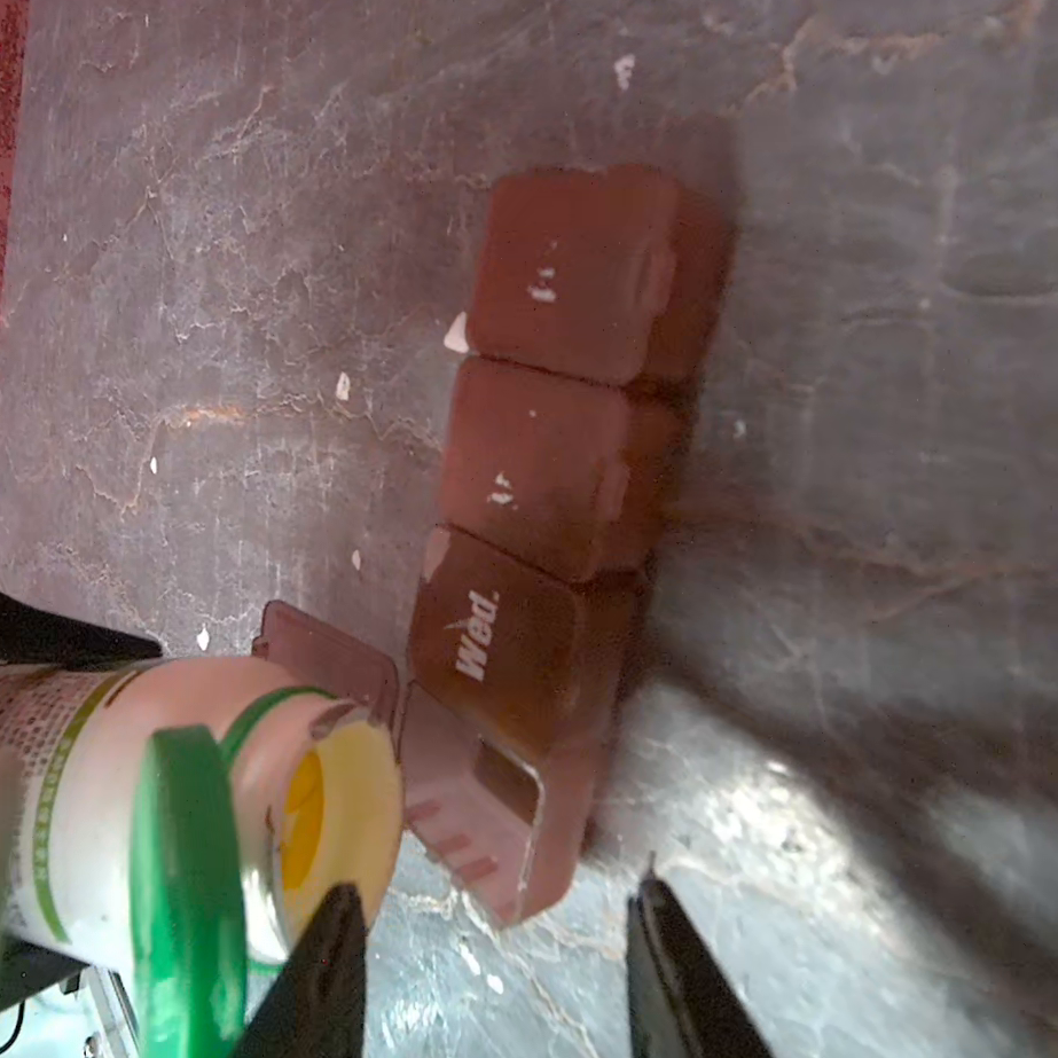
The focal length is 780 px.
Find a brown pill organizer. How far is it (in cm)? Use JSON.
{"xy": [563, 490], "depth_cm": 12.0}
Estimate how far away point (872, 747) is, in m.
0.11
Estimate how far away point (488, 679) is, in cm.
13.1
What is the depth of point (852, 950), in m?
0.11
